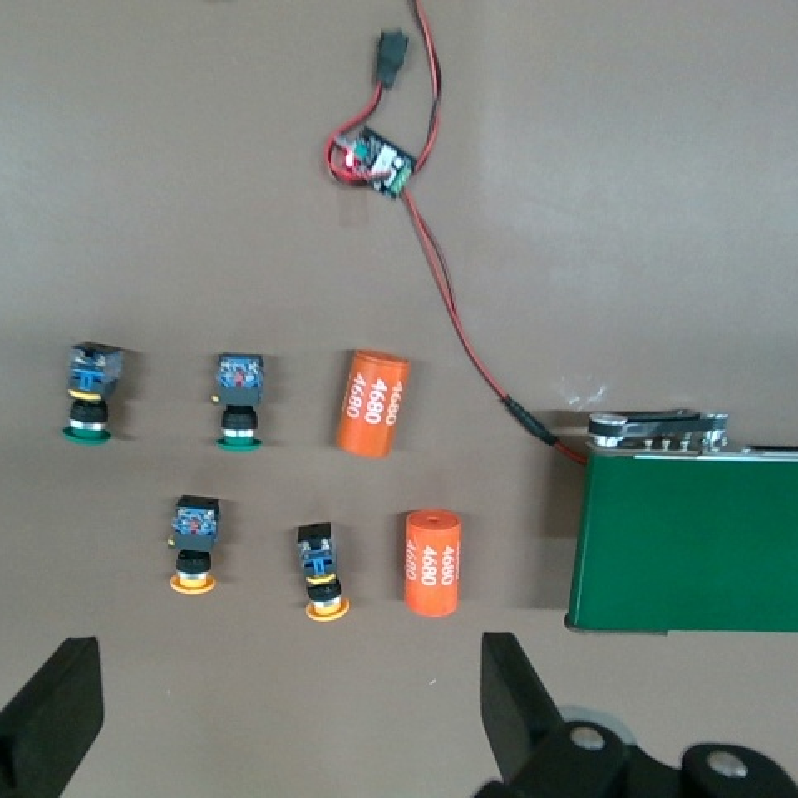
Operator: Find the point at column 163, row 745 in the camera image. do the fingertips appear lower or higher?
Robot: The fingertips are higher in the camera image.
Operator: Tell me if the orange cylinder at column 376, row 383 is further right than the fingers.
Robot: Yep.
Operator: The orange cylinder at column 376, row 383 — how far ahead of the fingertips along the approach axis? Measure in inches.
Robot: The orange cylinder at column 376, row 383 is 13.5 in ahead.
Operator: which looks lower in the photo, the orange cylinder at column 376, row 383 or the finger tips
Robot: In the photo, the finger tips appear lower than the orange cylinder at column 376, row 383.
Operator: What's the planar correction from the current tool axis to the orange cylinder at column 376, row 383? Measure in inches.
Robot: Move 1.6 in to the right and 2.0 in up.
